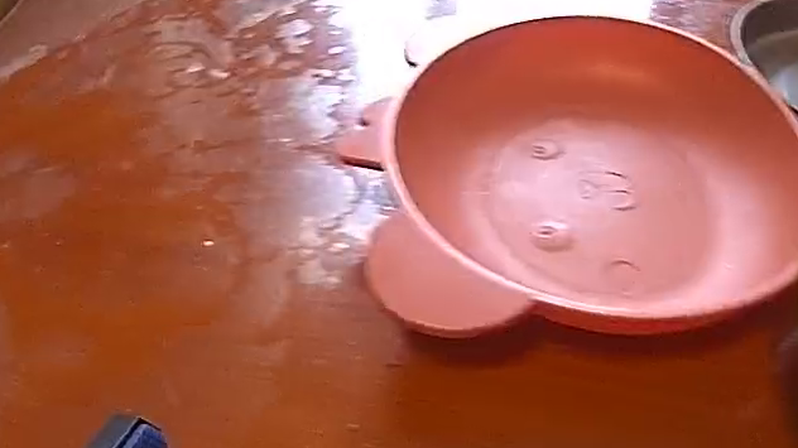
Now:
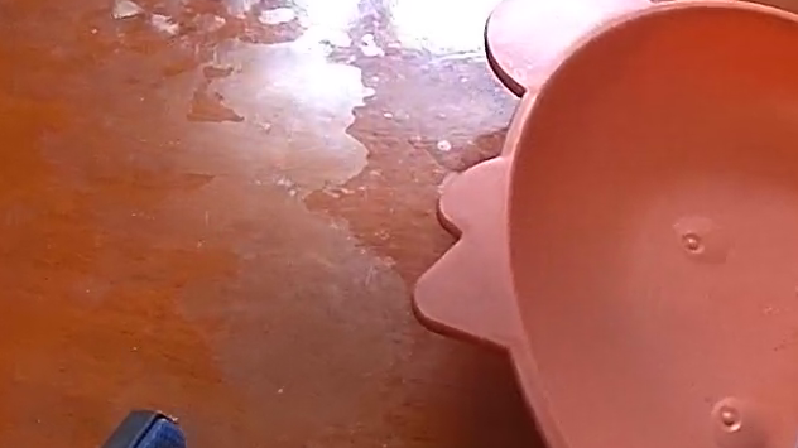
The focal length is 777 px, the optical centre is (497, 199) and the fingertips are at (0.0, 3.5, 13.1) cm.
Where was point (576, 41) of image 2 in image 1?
[452, 45]
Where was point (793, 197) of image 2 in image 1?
[611, 120]
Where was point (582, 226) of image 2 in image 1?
[454, 142]
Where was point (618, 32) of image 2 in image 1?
[480, 38]
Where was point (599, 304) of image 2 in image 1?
[465, 181]
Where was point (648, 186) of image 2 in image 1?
[506, 125]
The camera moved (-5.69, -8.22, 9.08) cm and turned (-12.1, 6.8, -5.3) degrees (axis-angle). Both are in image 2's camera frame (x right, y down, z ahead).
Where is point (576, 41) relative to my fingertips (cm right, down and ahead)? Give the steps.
Same point in image 1: (452, 45)
Lens distortion: small
With the camera's turn undone = (452, 45) rotated by (12.1, -6.8, 5.3) degrees = (376, -148)
Disparity in x = 376 - 576 = -200 px
Pixels from centre = 376 - 497 = -121 px
Depth = (focal length · move right - pixels from centre · move ahead) / disparity = (777 · (-5.69) - (-121) · 9.08) / (-200) = (-4421.13 - (-1098.68)) / (-200) = -3322.45 / (-200) = 16.6 cm
Right of the camera = (x - centre x) · depth / focal length = (576 - 497) · 16.6 / 777 = 1.7 cm
Down from the camera = (y - centre y) · depth / focal length = (41 - 199) · 16.6 / 777 = -3.4 cm
Offset = (right, down, depth) - fingertips = (1.7, -3.4, 16.6) - (0.0, 3.5, 13.1) = (1.7, -6.9, 3.5) cm
If I closed now, would that point be between the fingertips? no
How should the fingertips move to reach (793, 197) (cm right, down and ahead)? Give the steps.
Same point in image 1: (611, 120)
Lens distortion: small
With the camera's turn undone = (611, 120) rotated by (12.1, -6.8, 5.3) degrees = (535, -43)
Disparity in x = 535 - 793 = -258 px
Pixels from centre = 535 - 497 = 38 px
Depth = (focal length · move right - pixels from centre · move ahead) / disparity = (777 · (-5.69) - 38 · 9.08) / (-258) = (-4421.13 - 345.04) / (-258) = -4766.17 / (-258) = 18.5 cm
Right of the camera ≈ 7.4 cm
Down from the camera ≈ -0.1 cm
Offset = (right, down, depth) - fingertips = (7.4, -0.1, 18.5) - (0.0, 3.5, 13.1) = (7.4, -3.6, 5.4) cm
If I closed now, would that point be between the fingertips? no
